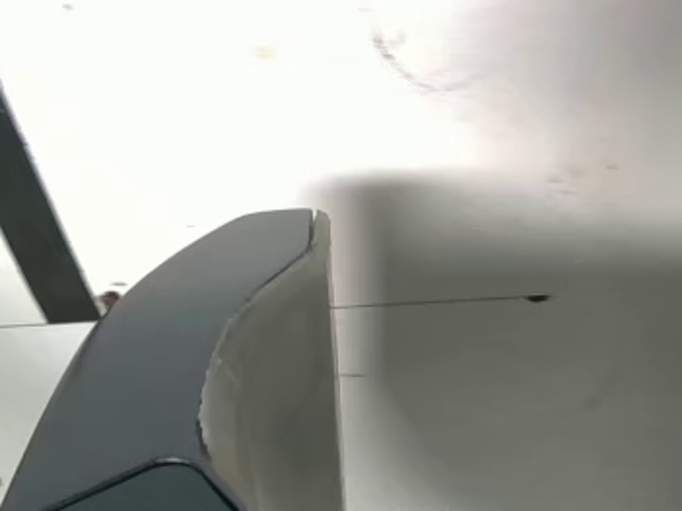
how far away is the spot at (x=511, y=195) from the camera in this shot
6.4 inches
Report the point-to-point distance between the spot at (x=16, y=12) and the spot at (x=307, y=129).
2.8 inches
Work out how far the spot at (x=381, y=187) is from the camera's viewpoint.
6.7 inches
